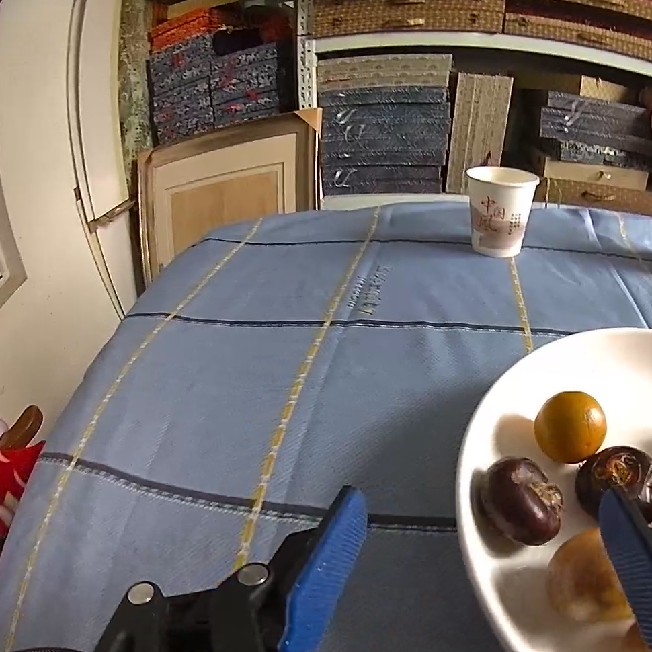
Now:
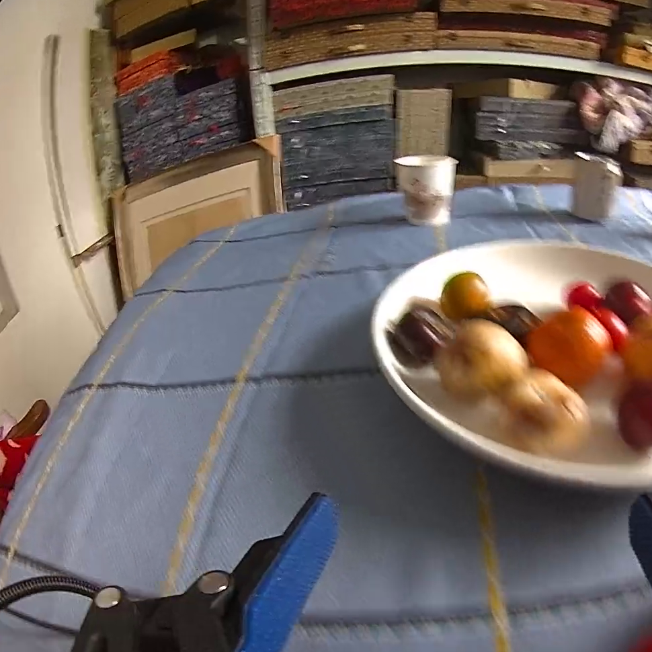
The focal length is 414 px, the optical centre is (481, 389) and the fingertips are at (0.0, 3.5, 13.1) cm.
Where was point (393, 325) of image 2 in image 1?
[482, 483]
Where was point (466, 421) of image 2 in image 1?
out of view
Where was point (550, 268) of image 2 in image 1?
out of view
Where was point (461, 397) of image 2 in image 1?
[570, 621]
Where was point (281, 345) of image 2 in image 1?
[309, 443]
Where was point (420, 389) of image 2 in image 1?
[512, 600]
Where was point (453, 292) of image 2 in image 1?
[559, 422]
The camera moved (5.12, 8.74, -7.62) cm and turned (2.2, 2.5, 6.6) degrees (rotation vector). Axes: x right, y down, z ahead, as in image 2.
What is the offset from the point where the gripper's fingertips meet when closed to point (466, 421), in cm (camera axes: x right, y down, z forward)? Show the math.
In image 1: out of view, so can't triangulate
Estimated depth ~ 21.2 cm
Right of the camera = (x - centre x) * depth / focal length = (466 - 481) * 21.2 / 414 = -0.8 cm
Down from the camera = (y - centre y) * depth / focal length = (421 - 389) * 21.2 / 414 = 1.6 cm
From the fingertips = (right, down, depth) - fingertips = (-0.8, 1.6, 21.2) - (0.0, 3.5, 13.1) = (-0.8, -1.9, 8.1) cm
Between the fingers? no
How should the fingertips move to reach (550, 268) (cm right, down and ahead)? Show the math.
In image 1: out of view, so can't triangulate
Estimated depth ~ 34.4 cm
Right of the camera ~ 6.0 cm
Down from the camera ~ -10.4 cm
From the fingertips = (right, down, depth) - fingertips = (6.0, -10.4, 34.4) - (0.0, 3.5, 13.1) = (6.0, -13.9, 21.3) cm
Between the fingers? no
